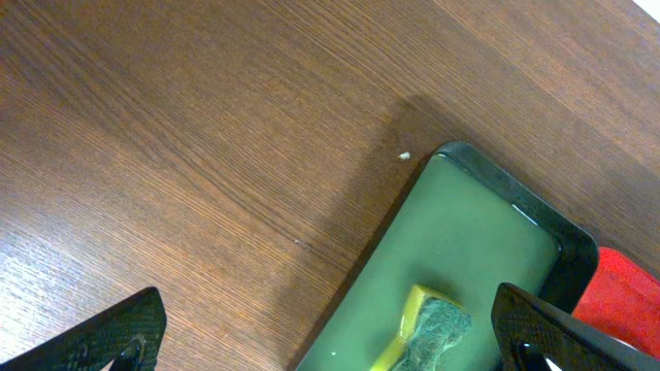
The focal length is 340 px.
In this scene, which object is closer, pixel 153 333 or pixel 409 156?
pixel 153 333

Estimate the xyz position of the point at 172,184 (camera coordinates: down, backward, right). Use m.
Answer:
(-0.001, -0.283, -0.134)

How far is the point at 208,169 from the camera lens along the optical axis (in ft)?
0.95

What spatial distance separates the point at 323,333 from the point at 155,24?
0.31 metres

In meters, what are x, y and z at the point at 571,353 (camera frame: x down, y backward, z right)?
(0.033, -0.065, 0.047)

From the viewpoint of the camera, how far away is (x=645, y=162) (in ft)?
1.18

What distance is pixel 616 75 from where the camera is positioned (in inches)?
14.06

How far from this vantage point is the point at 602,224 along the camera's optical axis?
349 millimetres

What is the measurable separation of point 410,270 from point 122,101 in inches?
11.56

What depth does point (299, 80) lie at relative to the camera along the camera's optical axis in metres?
0.30

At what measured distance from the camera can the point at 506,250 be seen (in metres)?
0.33

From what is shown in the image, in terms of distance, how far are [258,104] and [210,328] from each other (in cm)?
19.8

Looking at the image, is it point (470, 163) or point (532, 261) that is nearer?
point (470, 163)

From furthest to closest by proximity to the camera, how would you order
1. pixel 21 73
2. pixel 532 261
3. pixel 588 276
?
pixel 532 261 > pixel 588 276 > pixel 21 73

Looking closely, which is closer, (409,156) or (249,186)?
(249,186)

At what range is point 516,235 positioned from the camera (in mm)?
329

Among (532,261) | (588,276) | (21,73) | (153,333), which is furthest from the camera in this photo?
(532,261)

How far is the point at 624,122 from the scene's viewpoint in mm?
357

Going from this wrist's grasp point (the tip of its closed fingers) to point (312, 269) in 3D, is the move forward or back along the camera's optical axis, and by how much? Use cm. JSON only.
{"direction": "forward", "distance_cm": 20.5}

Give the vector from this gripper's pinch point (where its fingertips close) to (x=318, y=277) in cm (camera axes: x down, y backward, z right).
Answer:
(4.8, -20.5, -1.0)

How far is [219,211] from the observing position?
0.29 metres

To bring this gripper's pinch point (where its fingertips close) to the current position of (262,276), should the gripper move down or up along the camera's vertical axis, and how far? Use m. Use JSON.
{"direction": "down", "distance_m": 0.045}

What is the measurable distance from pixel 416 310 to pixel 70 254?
29.6 centimetres

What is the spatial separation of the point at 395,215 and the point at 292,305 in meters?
0.12

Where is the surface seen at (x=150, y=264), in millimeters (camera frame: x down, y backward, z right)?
(65, -278, -151)

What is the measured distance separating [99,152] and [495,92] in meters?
0.37

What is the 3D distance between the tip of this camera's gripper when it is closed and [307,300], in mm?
215
